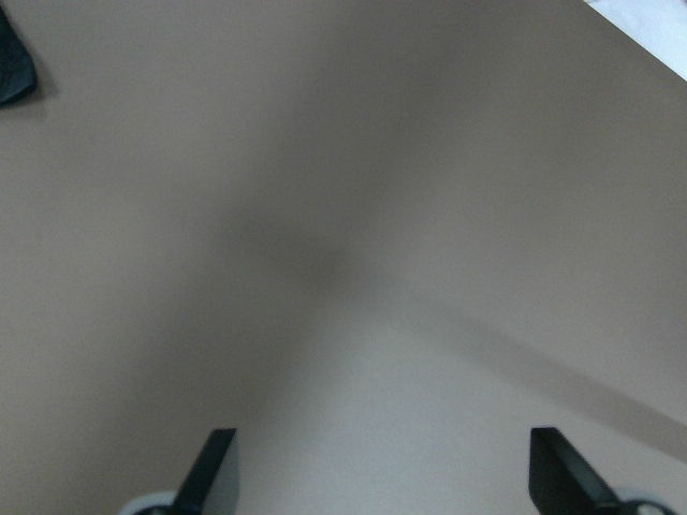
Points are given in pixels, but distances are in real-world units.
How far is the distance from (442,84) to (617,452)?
35.0 centimetres

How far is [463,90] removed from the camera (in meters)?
0.44

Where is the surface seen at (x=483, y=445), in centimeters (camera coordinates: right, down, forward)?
(11.0, 15.1, 39.5)

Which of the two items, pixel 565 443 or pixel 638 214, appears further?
pixel 638 214

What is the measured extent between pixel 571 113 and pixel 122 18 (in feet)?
1.28

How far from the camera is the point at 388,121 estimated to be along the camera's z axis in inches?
16.38

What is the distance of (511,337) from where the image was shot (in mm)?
413

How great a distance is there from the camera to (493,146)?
1.429 feet

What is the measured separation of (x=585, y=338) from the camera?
43.0 centimetres

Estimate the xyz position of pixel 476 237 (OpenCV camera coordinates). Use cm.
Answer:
(11.1, -1.5, 41.9)

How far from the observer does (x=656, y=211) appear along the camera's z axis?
0.47 meters

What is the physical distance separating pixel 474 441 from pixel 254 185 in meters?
0.27

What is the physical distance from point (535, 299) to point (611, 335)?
80 mm

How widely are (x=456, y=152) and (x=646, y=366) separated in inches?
10.05

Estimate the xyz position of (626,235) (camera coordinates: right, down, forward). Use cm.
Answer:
(25.8, -1.9, 45.5)

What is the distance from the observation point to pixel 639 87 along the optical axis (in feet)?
1.59

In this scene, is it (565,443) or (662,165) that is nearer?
(565,443)

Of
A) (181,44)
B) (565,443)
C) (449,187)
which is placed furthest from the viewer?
(449,187)

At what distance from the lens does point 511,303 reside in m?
0.42

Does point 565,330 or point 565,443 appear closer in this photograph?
point 565,443

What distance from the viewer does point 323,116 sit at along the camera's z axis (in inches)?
15.83

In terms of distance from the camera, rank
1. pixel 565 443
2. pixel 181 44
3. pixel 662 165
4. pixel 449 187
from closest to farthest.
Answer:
pixel 565 443
pixel 181 44
pixel 449 187
pixel 662 165

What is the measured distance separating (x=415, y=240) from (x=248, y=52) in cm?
20.2
